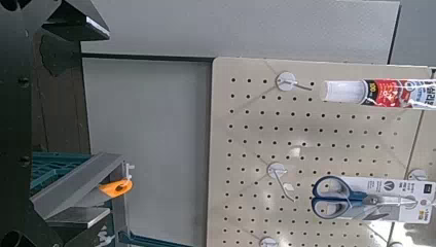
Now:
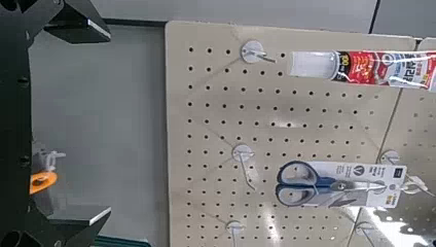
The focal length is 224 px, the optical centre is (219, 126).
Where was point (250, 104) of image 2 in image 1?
[283, 126]
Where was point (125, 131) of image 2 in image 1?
[171, 150]
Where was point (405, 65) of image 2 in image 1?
[426, 90]
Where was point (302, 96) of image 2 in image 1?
[330, 118]
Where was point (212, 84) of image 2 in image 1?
[250, 109]
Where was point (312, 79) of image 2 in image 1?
[339, 104]
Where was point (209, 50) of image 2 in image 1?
[248, 81]
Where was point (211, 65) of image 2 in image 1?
[250, 93]
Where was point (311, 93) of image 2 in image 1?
[338, 116]
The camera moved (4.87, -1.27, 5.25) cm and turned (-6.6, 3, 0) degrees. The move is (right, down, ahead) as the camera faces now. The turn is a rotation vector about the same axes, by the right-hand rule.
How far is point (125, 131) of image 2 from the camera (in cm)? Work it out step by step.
In image 1: (171, 150)
Lens distortion: small
Corrected for the turn = (171, 150) rotated by (6.6, -3, 0) degrees = (159, 124)
Shift in x = 159 - 125 = 34 px
Pixels from centre = 159 - 219 = -60 px
Depth = (focal length * move right - pixels from centre * move ahead) / shift = (224 * 4.87 - (-60) * 5.25) / 34 = (1090.88 - (-315)) / 34 = 1405.88 / 34 = 41.3 cm
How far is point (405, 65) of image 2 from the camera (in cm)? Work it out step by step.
In image 1: (426, 90)
Lens distortion: small
Corrected for the turn = (426, 90) rotated by (6.6, -3, 0) degrees = (410, 65)
Shift in x = 410 - 405 = 5 px, too small to triangulate
Depth by eye ~ 22.7 cm
